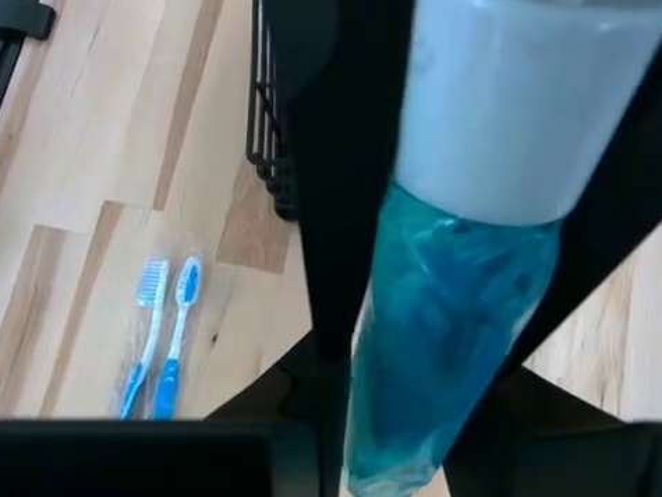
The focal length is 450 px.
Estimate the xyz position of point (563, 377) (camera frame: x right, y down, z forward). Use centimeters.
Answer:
(14.2, 7.9, 26.9)

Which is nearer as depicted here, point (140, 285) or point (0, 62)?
point (140, 285)

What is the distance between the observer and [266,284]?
294 mm

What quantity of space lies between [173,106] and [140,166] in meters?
0.049

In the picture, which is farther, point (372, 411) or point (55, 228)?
point (55, 228)

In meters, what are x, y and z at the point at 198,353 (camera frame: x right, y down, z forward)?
(-0.084, 0.067, 0.289)

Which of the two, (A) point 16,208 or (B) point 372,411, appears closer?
(B) point 372,411

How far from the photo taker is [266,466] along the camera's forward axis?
35 mm

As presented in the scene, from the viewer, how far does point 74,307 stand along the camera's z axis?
0.986ft

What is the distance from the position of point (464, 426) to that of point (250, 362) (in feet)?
0.755

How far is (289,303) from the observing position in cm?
29.0

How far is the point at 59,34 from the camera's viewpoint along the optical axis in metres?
0.341

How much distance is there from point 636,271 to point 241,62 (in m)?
0.301

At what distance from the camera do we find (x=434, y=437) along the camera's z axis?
0.069 m

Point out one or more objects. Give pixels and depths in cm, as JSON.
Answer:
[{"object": "white cap", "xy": [482, 205], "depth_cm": 4.6}]

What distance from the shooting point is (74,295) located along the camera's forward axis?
0.992 feet

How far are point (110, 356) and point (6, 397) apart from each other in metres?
0.072

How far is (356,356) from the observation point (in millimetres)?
69
